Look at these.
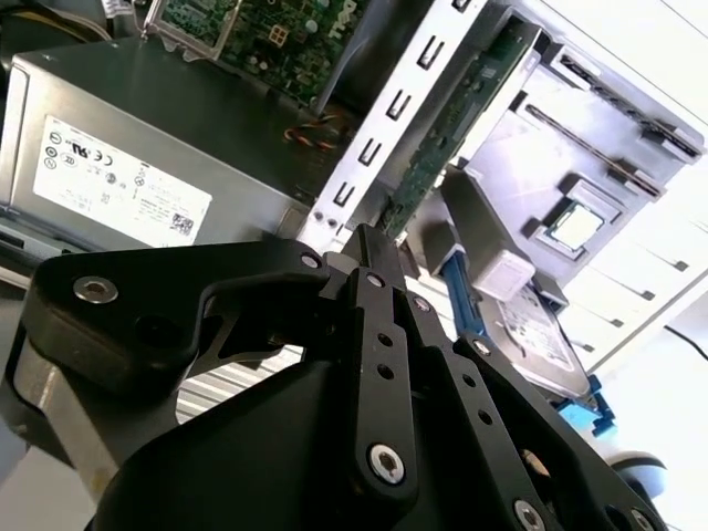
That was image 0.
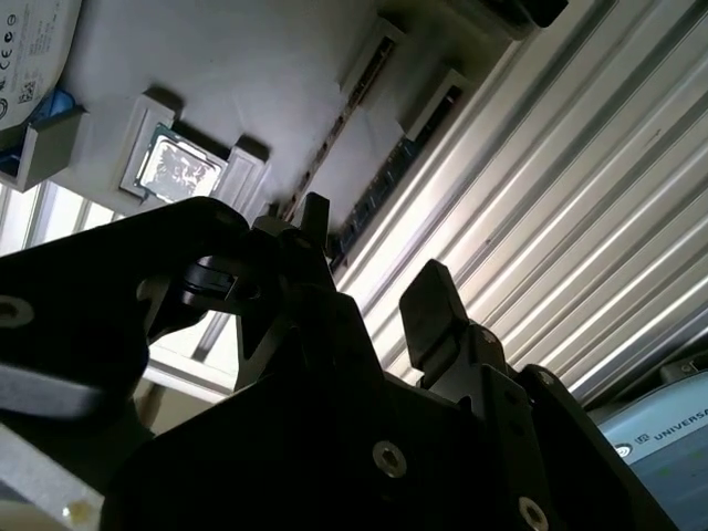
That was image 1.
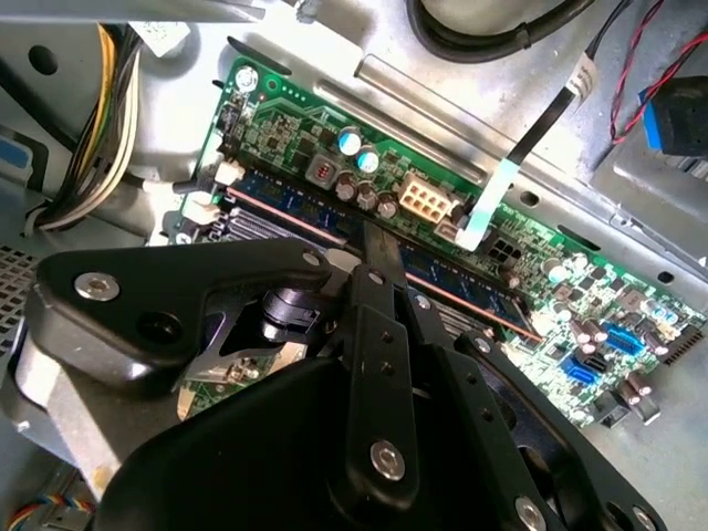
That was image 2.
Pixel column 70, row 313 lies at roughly 2.5 in from the camera.
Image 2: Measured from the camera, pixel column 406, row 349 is 3.6 in away.
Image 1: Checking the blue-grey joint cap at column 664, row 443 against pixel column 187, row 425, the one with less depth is pixel column 187, row 425.
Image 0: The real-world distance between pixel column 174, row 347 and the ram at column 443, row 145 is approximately 10.0 in.
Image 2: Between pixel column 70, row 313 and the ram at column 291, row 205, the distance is 4.0 in.
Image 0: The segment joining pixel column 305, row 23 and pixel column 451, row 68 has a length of 4.3 in.
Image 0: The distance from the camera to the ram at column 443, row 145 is 11.4 in.
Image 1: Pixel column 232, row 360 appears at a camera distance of 12.3 in.
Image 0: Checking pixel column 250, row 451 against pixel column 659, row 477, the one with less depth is pixel column 250, row 451.
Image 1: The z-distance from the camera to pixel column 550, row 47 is 8.2 in.
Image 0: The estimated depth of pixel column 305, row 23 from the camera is 11.6 in.
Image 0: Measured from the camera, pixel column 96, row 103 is 7.4 in away.
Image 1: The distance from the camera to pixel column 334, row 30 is 7.8 in.
